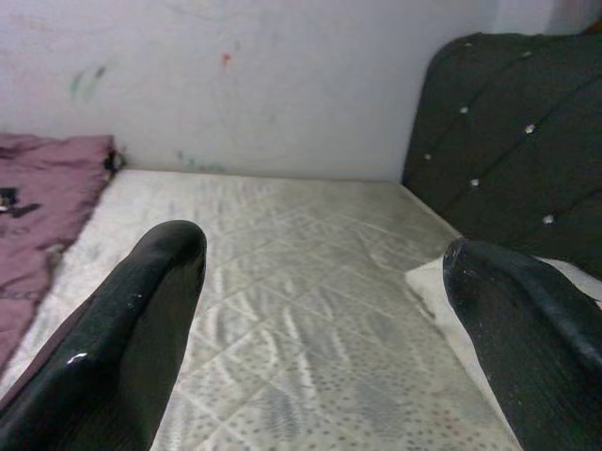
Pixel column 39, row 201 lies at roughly 990mm from the camera.
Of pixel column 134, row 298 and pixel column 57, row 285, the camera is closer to pixel column 134, row 298.
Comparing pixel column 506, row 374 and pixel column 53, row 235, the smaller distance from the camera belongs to pixel column 506, row 374.
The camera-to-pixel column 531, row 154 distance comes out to 935mm.
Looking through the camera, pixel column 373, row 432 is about 549mm away.
